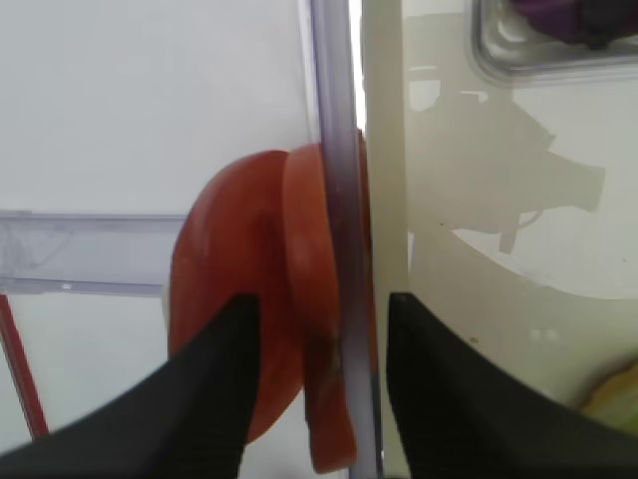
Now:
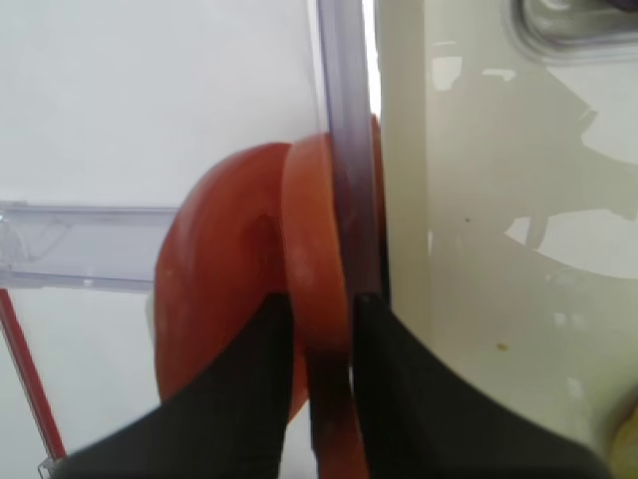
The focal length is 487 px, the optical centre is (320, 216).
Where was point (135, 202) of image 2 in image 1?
[137, 209]
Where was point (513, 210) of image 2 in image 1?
[481, 213]
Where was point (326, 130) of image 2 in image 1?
[318, 141]
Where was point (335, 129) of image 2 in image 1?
[326, 140]
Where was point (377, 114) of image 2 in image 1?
[362, 128]
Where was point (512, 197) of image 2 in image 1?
[480, 201]
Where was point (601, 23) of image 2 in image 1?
[551, 53]
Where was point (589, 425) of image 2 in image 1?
hidden
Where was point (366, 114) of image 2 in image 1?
[352, 129]
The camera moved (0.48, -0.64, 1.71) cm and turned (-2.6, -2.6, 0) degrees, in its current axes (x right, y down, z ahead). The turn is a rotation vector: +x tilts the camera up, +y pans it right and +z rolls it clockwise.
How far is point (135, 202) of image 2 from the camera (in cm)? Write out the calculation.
Same point in image 1: (137, 209)
Lens distortion: small
Corrected for the turn = (137, 209) rotated by (2.6, 2.6, 0) degrees = (162, 187)
Disparity in x = 162 - 135 = 27 px
Pixels from centre = 162 - 320 = -158 px
Depth = (focal length × move right - pixels from centre × move ahead) / disparity = (487 × 0.48 - (-158) × 1.71) / 27 = (233.76 - (-270.18)) / 27 = 503.94 / 27 = 18.7 cm
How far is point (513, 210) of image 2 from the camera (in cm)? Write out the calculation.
Same point in image 1: (481, 213)
Lens distortion: small
Corrected for the turn = (481, 213) rotated by (2.6, 2.6, 0) degrees = (506, 191)
Disparity in y = 191 - 210 = -19 px
Pixels from centre = 191 - 216 = -25 px
Depth = (focal length × move down - pixels from centre × move ahead) / disparity = (487 × (-0.64) - (-25) × 1.71) / (-19) = (-311.68 - (-42.75)) / (-19) = -268.93 / (-19) = 14.2 cm
